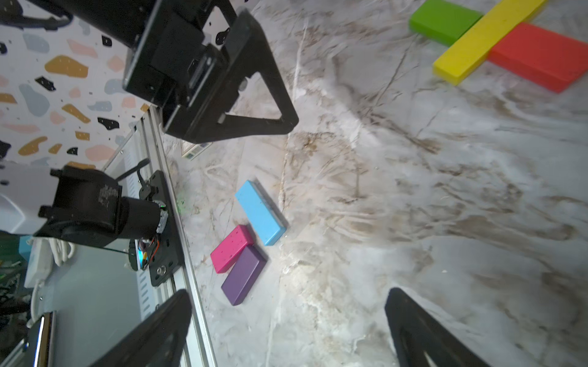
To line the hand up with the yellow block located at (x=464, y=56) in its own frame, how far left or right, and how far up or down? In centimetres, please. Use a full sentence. To line the gripper up with the yellow block located at (x=464, y=56) in its own frame, it should move 16.3 centimetres right and 10.0 centimetres up.
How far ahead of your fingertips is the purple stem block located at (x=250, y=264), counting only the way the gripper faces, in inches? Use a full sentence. The axial distance from the jaws to the purple stem block located at (x=250, y=264) is 4.6 inches.
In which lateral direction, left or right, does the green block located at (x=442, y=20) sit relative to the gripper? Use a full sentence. To bring the tool in line with the green block located at (x=442, y=20), nudge it right.
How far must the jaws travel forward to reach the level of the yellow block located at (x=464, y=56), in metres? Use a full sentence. The approach depth from the fingertips to the yellow block located at (x=464, y=56) is about 0.162 metres.
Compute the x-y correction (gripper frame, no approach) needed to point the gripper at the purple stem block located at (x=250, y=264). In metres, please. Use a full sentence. To line the gripper up with the purple stem block located at (x=250, y=264) in its own frame, it should move 0.049 metres left and 0.105 metres down.
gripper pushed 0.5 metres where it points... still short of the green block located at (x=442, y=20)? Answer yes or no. No
